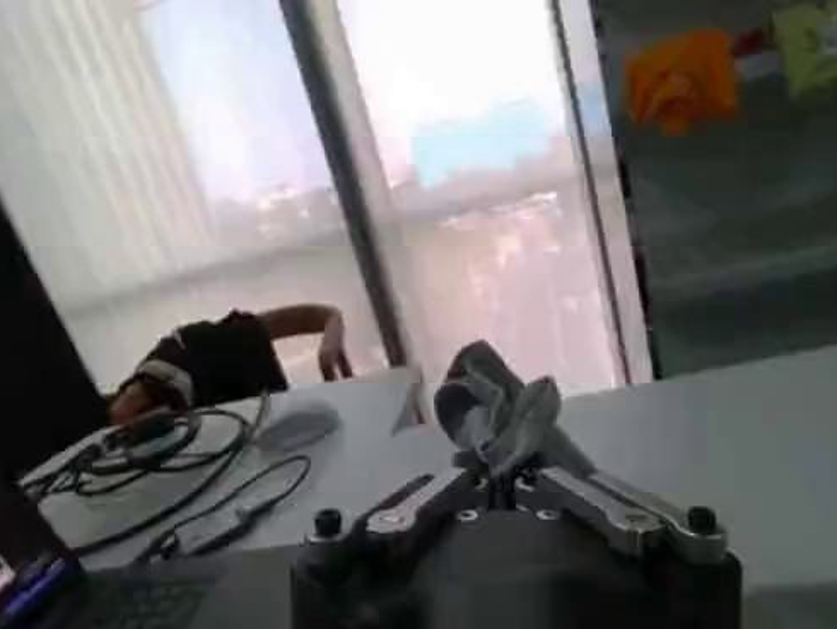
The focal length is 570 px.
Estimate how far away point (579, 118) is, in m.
1.452
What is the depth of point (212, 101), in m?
1.739
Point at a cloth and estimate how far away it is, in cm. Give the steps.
Location: (684, 81)
Edges: (628, 91), (734, 74)
Apparent span = √((734 - 628)² + (91 - 74)²) = 107 px
True span ≈ 17.9 cm
Depth = focal length · true span / apparent span = 570 · 17.9 / 107 = 95.4 cm
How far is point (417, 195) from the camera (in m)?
1.705
